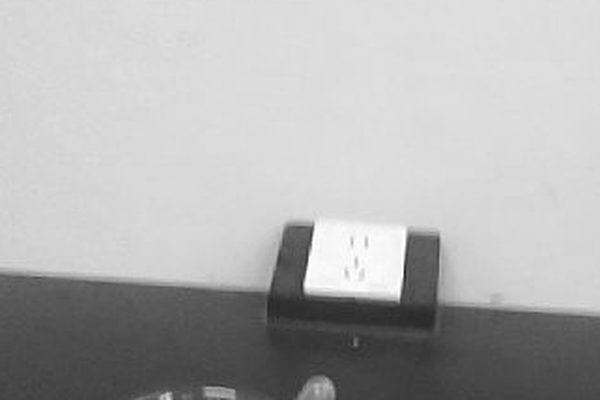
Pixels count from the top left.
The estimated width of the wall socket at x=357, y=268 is 8.7 cm.
